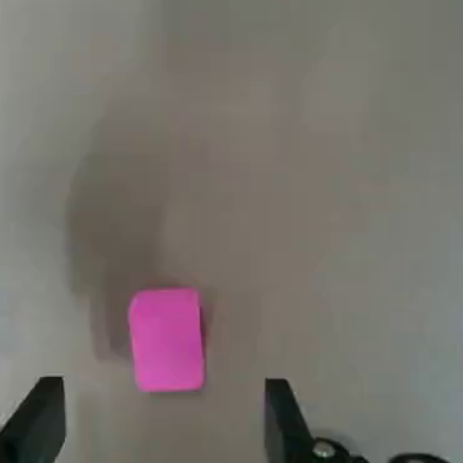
from the fingertips, is the pink square under 1 centimetre away
Write 1 for yes and 0 for no. 0
